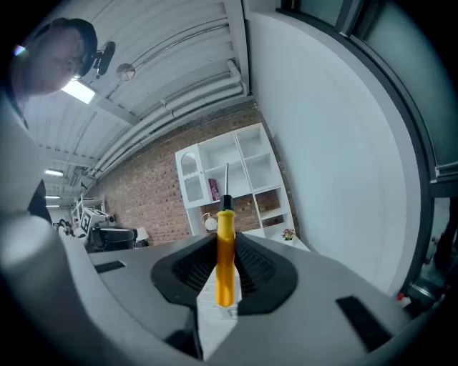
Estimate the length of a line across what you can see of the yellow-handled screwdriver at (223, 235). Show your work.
Physical size ≈ 1.8 cm
Edges: (216, 235), (234, 235)
Size in the image = 234 - 216 = 18 px
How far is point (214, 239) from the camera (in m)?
0.100
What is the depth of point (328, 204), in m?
0.553
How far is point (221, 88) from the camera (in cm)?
114.0
